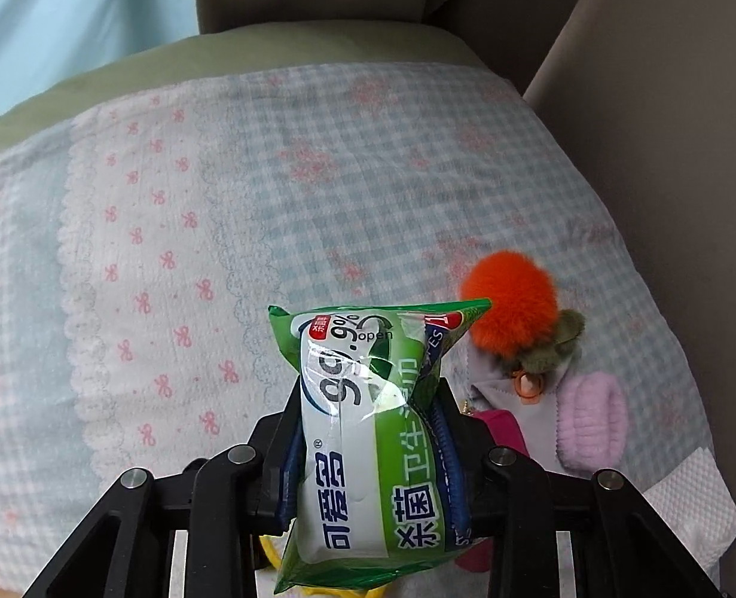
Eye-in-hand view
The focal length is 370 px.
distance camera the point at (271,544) Around 16.9 cm.
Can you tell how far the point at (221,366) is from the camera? About 23.3 cm from the camera.
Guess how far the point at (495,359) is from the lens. I'd estimate 26.9 cm.
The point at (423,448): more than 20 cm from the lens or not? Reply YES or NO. NO
